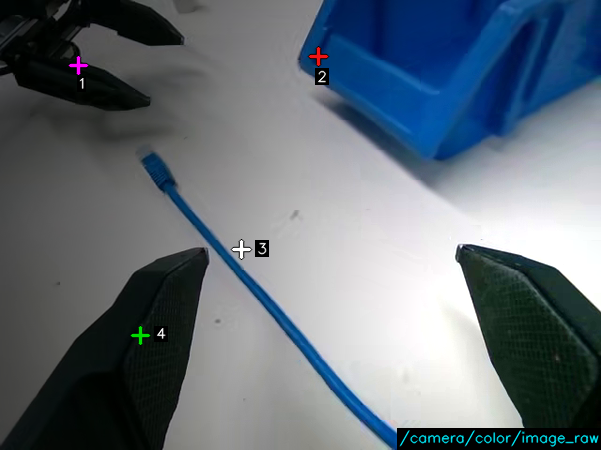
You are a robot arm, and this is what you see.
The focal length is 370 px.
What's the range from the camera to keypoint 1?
227 millimetres

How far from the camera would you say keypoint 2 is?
223 millimetres

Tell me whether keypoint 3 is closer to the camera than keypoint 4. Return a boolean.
False

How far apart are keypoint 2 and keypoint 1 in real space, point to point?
149 millimetres

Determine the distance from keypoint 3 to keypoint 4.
124 millimetres

